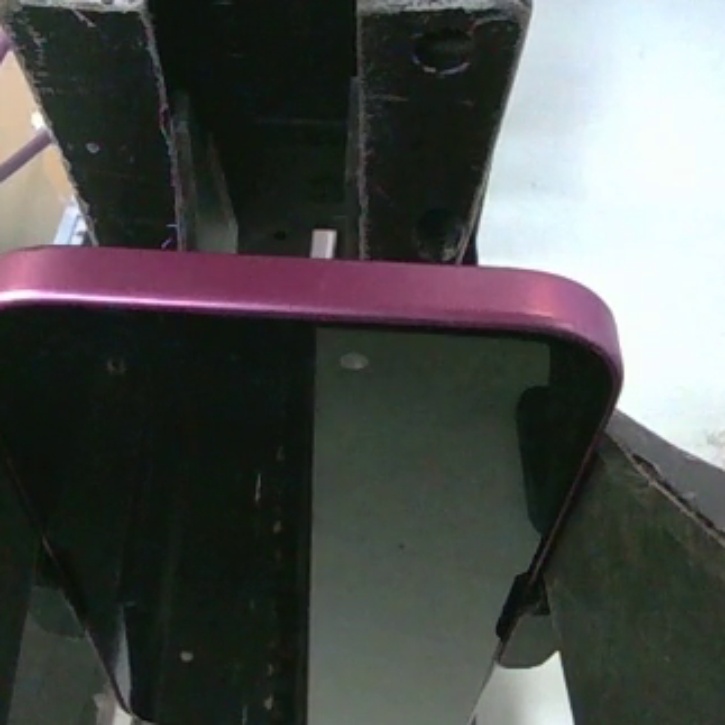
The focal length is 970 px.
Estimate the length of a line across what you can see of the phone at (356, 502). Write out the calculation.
Physical size ~ 6.8 cm
Endpoints: (15, 485), (565, 513)
Apparent size = sqrt((565 - 15)**2 + (513 - 485)**2) = 551 px
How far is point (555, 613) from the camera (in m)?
0.130
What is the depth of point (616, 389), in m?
0.100
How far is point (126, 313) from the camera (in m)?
0.096
